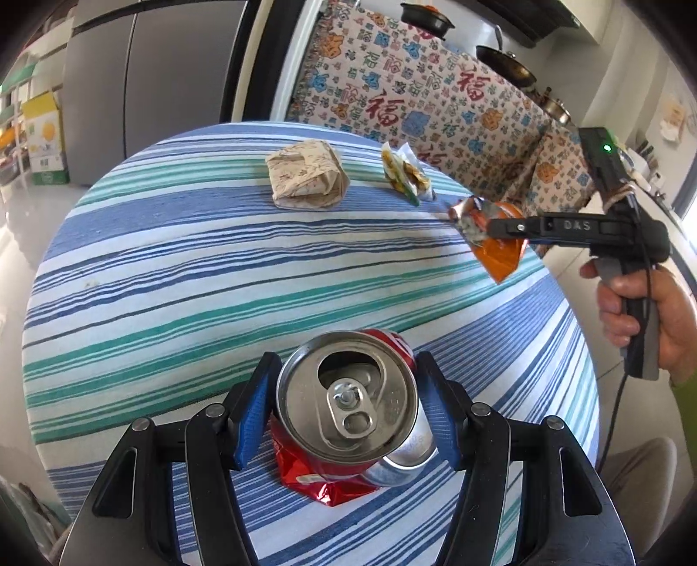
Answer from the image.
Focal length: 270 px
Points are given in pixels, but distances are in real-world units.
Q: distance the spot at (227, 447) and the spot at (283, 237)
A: ~16.4 cm
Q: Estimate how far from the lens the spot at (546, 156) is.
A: Looks like 74.0 cm.
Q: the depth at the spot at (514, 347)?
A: Around 21.2 cm.
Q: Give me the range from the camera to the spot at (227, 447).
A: It's about 6.1 cm away.
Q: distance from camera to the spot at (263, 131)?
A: Approximately 33.5 cm.
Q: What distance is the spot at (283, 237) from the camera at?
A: Estimated at 20.0 cm.
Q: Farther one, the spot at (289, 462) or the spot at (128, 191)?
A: The spot at (128, 191).
